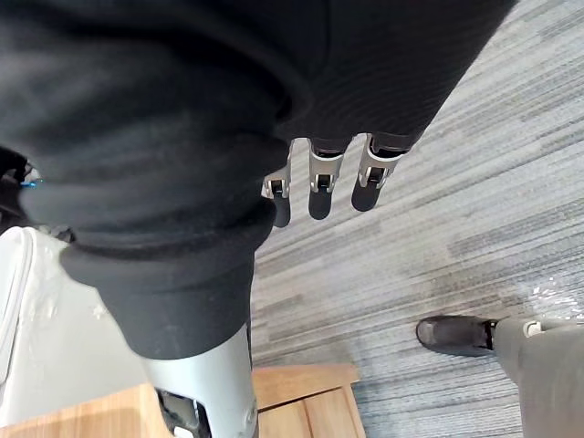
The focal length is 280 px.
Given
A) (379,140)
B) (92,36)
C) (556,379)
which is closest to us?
(92,36)

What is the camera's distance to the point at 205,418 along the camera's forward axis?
0.07 m

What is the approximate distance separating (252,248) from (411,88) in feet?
0.18

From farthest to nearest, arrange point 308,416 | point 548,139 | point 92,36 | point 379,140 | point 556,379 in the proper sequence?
point 548,139 > point 308,416 > point 556,379 > point 379,140 > point 92,36

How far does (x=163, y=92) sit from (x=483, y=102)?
75.3 cm

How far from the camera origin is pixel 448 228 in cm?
55.6

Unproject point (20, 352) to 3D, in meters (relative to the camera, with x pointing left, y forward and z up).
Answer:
(0.494, 0.497, -0.228)

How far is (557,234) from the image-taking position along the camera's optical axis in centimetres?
47.8

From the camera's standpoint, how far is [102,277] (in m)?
0.05

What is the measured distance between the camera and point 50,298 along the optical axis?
580 mm

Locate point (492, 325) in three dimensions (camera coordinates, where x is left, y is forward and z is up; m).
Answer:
(-0.336, 0.445, -0.155)

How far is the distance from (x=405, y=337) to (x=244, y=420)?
551 mm

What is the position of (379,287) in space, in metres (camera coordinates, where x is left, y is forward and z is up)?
(-0.198, 0.583, -0.122)

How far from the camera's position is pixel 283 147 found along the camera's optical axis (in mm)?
62

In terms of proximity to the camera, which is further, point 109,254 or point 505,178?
point 505,178

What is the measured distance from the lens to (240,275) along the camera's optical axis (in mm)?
63

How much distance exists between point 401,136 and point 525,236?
57.1 centimetres

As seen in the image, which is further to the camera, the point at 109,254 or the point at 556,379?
the point at 556,379

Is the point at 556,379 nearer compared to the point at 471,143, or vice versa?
the point at 556,379

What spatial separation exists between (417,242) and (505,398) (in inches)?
11.85

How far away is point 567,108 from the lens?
1.694 ft

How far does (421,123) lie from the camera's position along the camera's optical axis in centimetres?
8.4

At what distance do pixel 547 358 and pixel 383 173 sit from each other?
0.710 feet
